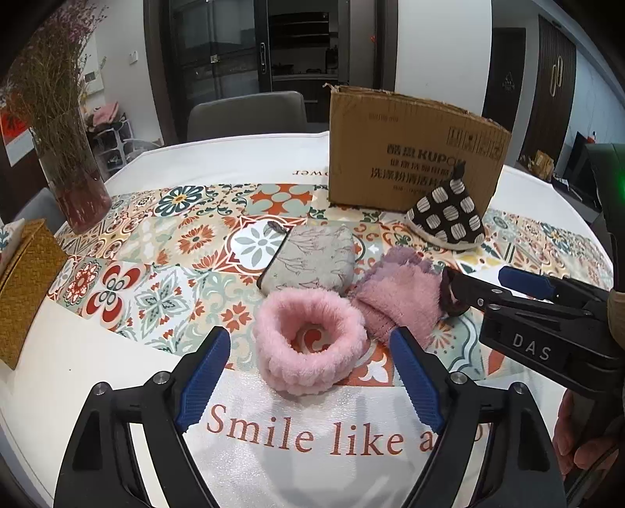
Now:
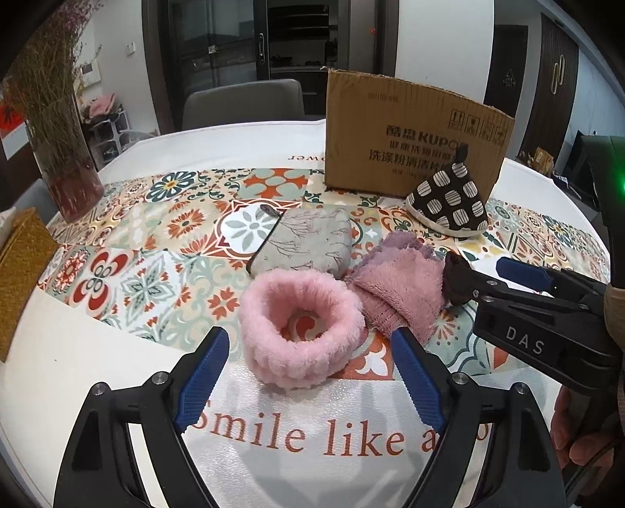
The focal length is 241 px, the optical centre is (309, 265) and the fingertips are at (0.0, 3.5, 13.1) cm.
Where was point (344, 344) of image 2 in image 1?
[348, 355]
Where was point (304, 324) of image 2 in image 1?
[311, 336]
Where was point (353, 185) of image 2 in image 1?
[356, 201]
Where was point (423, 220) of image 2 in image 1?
[422, 234]
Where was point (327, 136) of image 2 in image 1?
[330, 155]
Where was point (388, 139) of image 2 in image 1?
[389, 157]
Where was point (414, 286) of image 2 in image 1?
[412, 301]
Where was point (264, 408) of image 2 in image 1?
[276, 413]
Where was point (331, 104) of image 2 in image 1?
[334, 124]
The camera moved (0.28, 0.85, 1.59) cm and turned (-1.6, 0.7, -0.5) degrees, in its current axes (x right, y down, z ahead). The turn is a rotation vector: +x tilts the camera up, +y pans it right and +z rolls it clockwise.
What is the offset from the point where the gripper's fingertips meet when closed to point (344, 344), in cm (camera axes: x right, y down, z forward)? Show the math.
In image 1: (348, 355)
Lens distortion: small
Corrected for the turn = (348, 355) rotated by (1.6, -0.7, 0.5) degrees = (344, 348)
Shift in y = 348 - 344 = 4 px, too small to triangulate
Depth by eye ≈ 12.2 cm
Right of the camera ≈ 1.8 cm
Down from the camera ≈ 4.2 cm
Offset = (right, down, depth) - fingertips = (1.8, 4.2, 12.2) - (0.0, 3.5, 13.1) = (1.8, 0.7, -0.9) cm
If I closed now, would that point be between the fingertips? yes
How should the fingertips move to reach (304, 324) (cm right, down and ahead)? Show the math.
In image 1: (311, 336)
Lens distortion: small
Corrected for the turn = (311, 336) rotated by (1.6, -0.7, 0.5) degrees = (307, 329)
Shift in y = 329 - 324 = 5 px, too small to triangulate
Depth by eye ≈ 17.8 cm
Right of the camera = (x - centre x) * depth / focal length = (304 - 309) * 17.8 / 241 = -0.4 cm
Down from the camera = (y - centre y) * depth / focal length = (324 - 265) * 17.8 / 241 = 4.4 cm
Offset = (right, down, depth) - fingertips = (-0.4, 4.4, 17.8) - (0.0, 3.5, 13.1) = (-0.4, 0.9, 4.7) cm
If I closed now, would that point be between the fingertips? no
